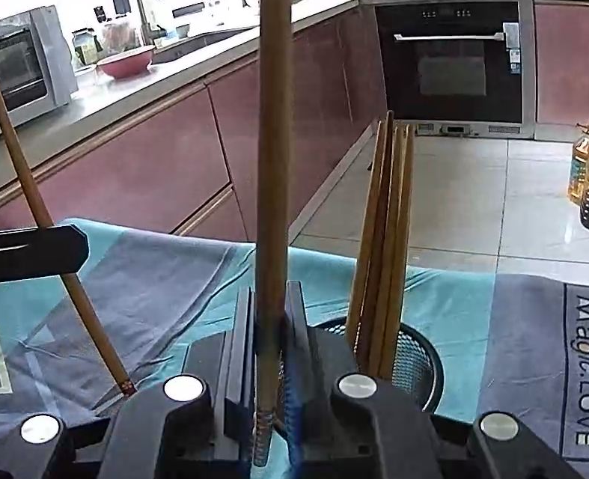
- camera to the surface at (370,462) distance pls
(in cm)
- 7.3 cm.
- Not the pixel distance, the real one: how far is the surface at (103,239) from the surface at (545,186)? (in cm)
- 189.7 cm
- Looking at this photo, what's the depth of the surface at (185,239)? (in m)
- 0.507 m, roughly.
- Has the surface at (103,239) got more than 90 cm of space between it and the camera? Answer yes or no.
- No
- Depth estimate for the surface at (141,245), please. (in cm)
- Estimated at 52.0 cm.
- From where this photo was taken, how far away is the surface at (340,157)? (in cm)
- The depth is 217.6 cm.
